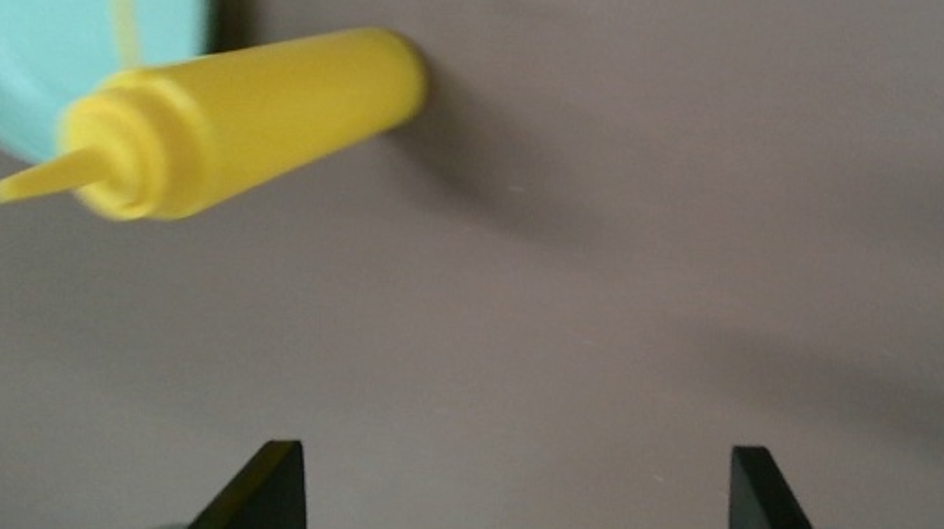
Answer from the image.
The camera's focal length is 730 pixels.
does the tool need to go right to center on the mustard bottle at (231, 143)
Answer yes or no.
no
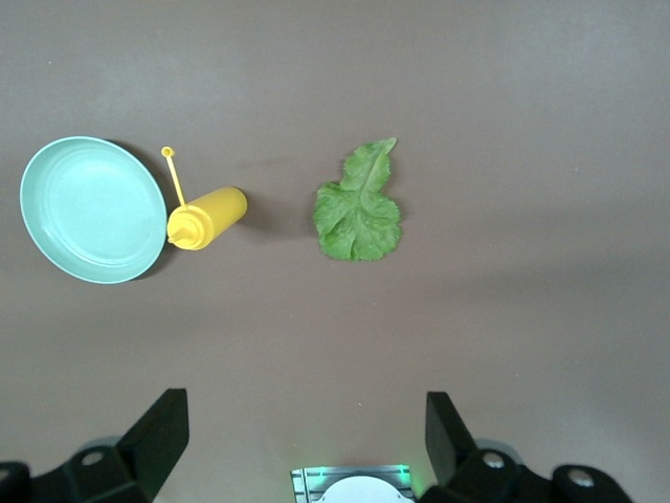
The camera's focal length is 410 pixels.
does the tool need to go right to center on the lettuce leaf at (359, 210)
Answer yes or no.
yes
